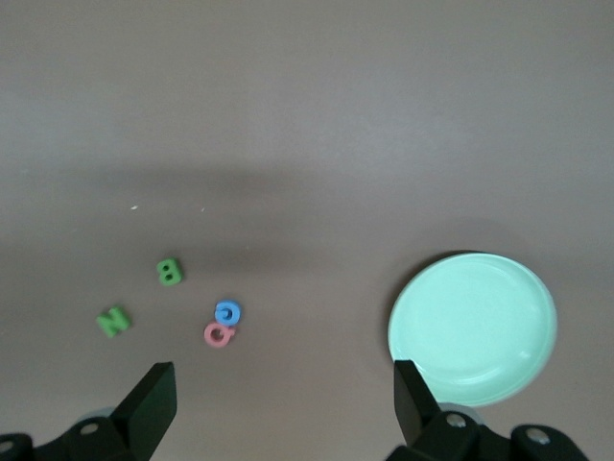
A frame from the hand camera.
In this image, how far are the gripper's fingertips from the plate near (474, 319)?
Distance is 14.6 inches.
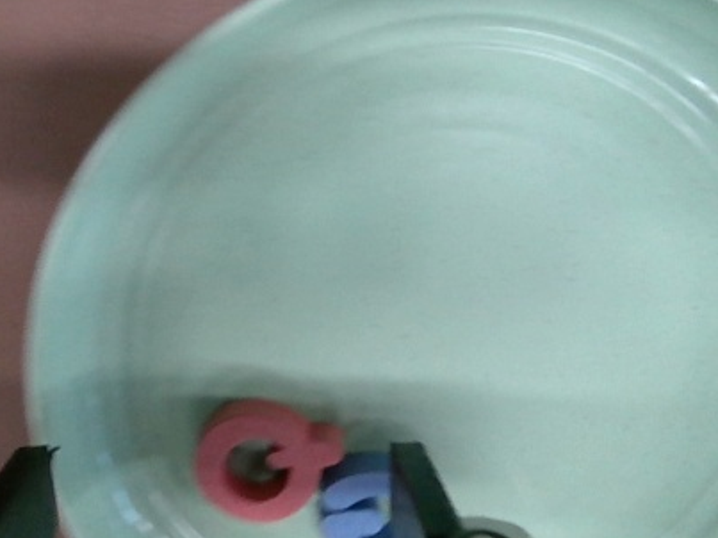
In this image, how far are the gripper's fingertips from the plate near (481, 198)?
Distance is 3.5 inches.
